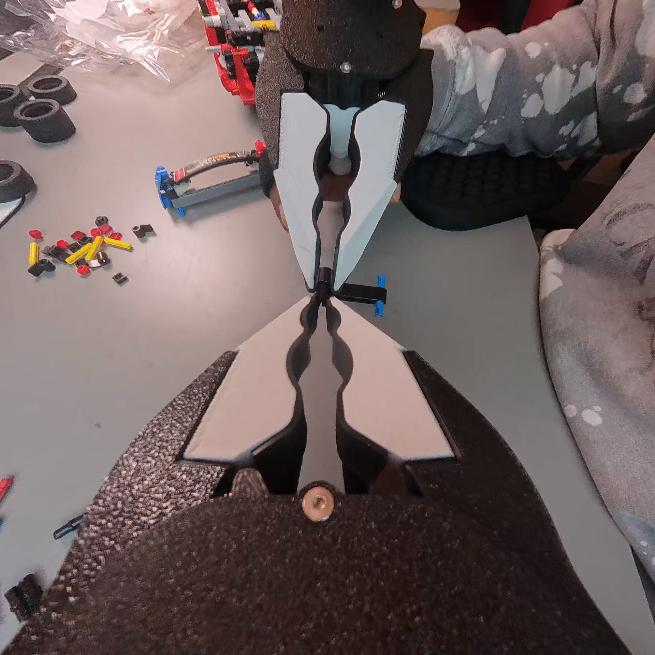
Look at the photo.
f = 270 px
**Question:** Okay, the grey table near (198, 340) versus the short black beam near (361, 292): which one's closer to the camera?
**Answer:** the short black beam

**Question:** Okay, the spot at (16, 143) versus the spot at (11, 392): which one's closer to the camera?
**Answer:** the spot at (11, 392)

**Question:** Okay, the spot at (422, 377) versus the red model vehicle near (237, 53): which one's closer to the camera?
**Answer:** the spot at (422, 377)

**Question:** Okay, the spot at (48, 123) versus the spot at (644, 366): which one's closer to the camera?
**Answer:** the spot at (644, 366)

